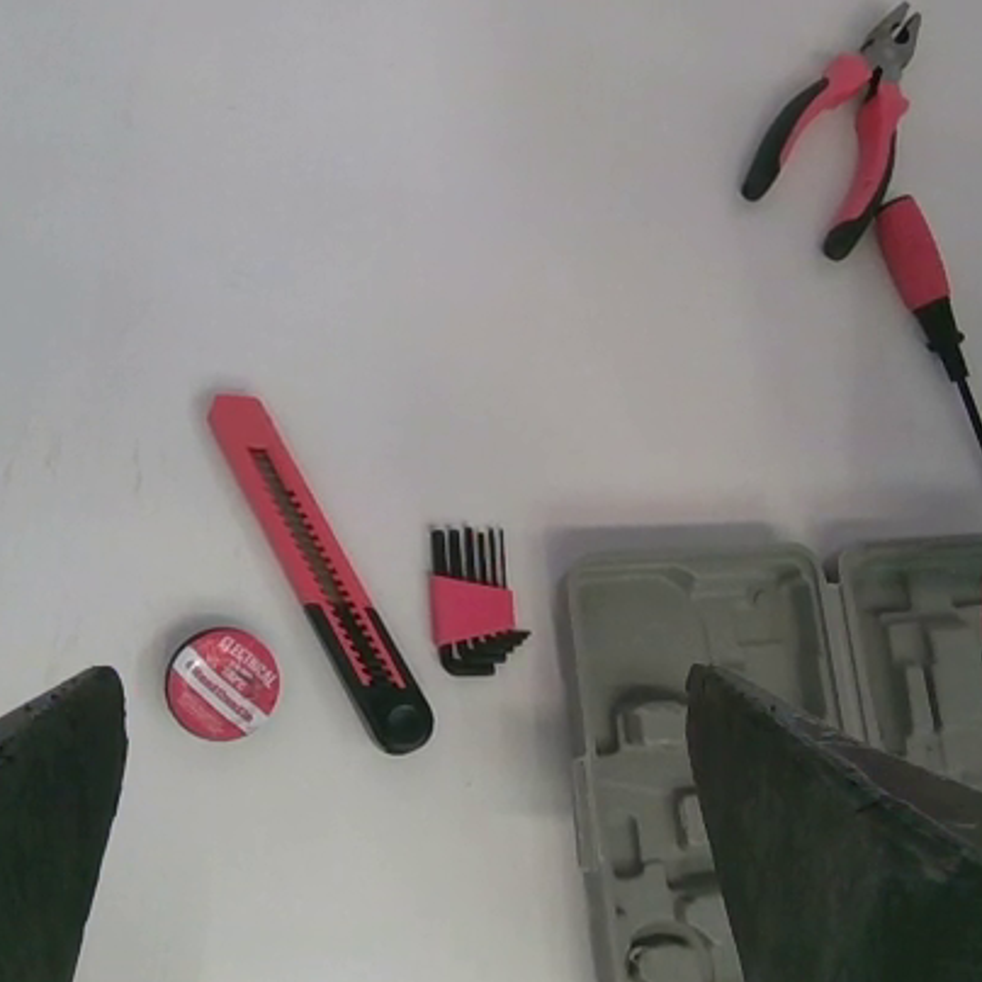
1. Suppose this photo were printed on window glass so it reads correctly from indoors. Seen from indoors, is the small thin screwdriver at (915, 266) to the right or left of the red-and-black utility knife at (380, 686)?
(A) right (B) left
A
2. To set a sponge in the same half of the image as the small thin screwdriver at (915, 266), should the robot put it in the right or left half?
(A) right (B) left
A
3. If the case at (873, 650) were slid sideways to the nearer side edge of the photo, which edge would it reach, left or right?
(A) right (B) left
A
